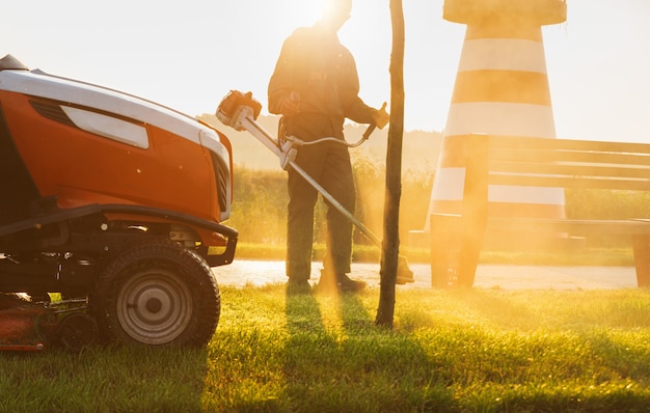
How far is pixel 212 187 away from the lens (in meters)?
3.92

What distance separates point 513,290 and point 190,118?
3.70 m

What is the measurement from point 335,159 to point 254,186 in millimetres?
8371

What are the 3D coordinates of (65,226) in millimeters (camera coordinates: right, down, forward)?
(-1071, 84, 3643)

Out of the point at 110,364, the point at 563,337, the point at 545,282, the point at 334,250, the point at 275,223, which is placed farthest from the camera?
the point at 275,223

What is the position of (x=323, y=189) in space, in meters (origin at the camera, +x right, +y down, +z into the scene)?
(-0.01, -0.11, 5.85)

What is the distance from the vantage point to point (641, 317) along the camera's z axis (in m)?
5.48

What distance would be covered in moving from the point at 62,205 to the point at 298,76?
9.50 feet

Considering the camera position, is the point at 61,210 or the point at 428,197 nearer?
the point at 61,210

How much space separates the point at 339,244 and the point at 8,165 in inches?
125

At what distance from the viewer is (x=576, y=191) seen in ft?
45.1

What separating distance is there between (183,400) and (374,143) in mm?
63741

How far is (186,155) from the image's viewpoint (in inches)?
151

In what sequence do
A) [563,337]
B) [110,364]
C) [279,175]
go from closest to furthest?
1. [110,364]
2. [563,337]
3. [279,175]

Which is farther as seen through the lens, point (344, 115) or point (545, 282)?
point (545, 282)

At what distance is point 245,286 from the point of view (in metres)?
6.63

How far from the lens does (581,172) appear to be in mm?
7105

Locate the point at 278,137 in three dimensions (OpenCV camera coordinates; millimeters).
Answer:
(-327, -488, 6227)

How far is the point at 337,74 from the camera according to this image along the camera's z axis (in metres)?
6.41

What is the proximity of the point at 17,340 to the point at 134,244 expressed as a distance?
635 millimetres

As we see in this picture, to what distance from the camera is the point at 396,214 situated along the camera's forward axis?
4.58m

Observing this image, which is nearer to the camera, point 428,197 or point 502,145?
point 502,145

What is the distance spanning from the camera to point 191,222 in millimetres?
3834
